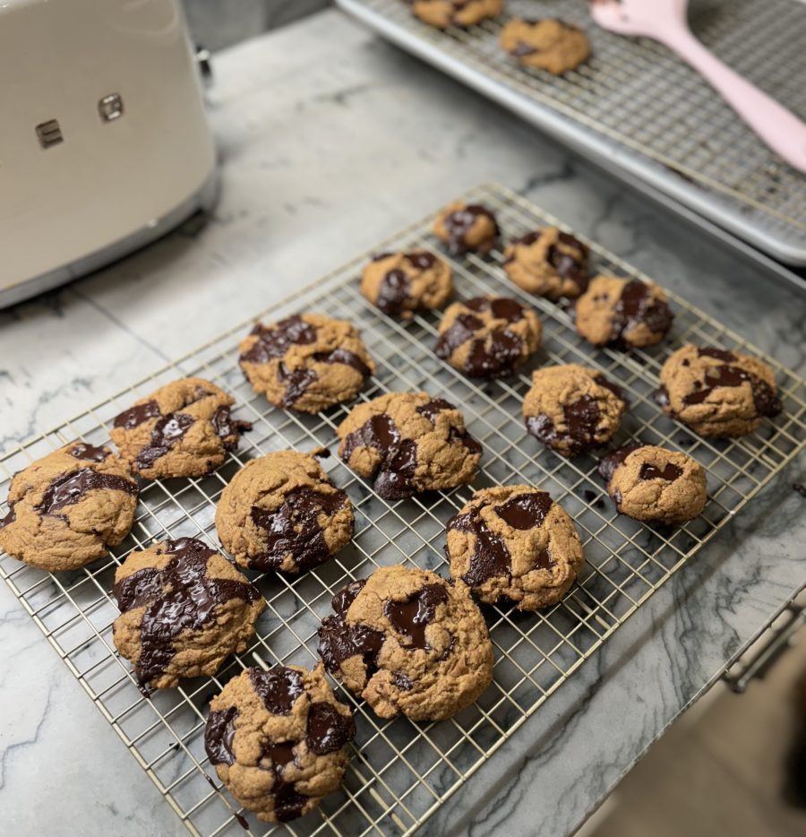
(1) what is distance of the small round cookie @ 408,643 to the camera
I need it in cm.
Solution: Around 54.7cm.
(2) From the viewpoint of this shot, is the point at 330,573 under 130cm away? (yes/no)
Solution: Yes
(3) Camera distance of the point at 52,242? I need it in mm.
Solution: The point at 52,242 sits about 665mm away.
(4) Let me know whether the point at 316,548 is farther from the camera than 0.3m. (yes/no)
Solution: Yes
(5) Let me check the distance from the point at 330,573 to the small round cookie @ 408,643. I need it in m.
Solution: I get 0.067m.
